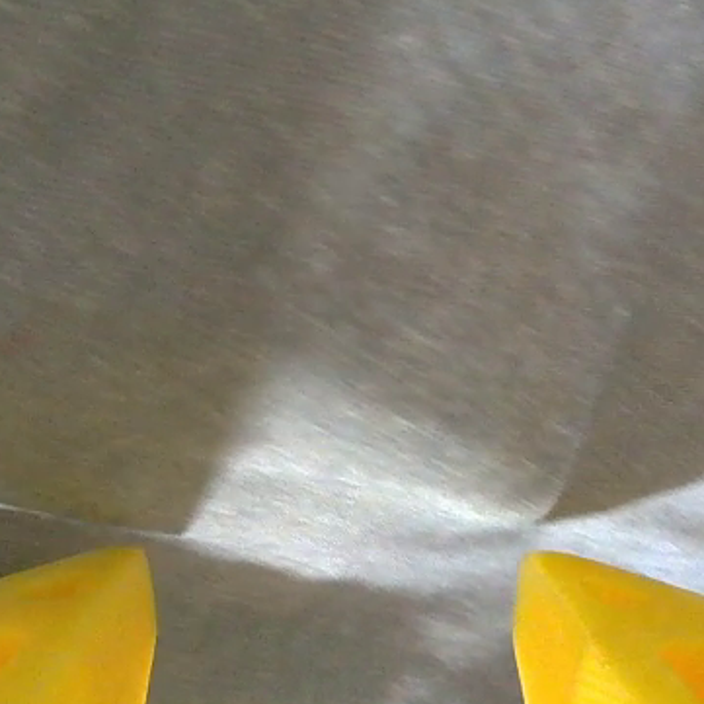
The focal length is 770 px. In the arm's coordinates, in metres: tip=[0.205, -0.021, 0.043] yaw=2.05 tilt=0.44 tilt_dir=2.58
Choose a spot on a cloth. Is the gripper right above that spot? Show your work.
Cloth: at (350, 248)
Going straight down, the gripper lands at: (314, 559)
Offset right in the image ≈ 0.002 m
Offset up in the image ≈ 0.043 m
Image right, in the arm's axes = (cos(yaw), sin(yaw)) = (cos(2.05), sin(2.05)) = (-0.461, 0.887)
Image up, in the arm's axes = (-sin(yaw), cos(yaw)) = (-0.887, -0.461)
Move = offset right × image right + offset up × image up = 0.002 × (-0.461, 0.887) + 0.043 × (-0.887, -0.461) = (-0.039, -0.018) m
Target = tip + move = (0.205, -0.021) + (-0.039, -0.018) = (0.166, -0.039) m
Distance to move = √((-0.039)² + (-0.018)²) = 0.043 m
Lined up (within 0.02 m)? 0.043 ≥ 0.02, so no
